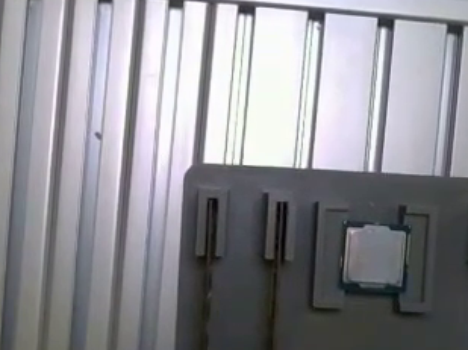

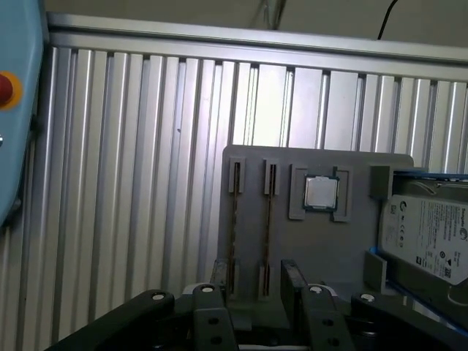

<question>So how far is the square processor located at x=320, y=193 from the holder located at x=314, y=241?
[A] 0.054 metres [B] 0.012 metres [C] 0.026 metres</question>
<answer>A</answer>
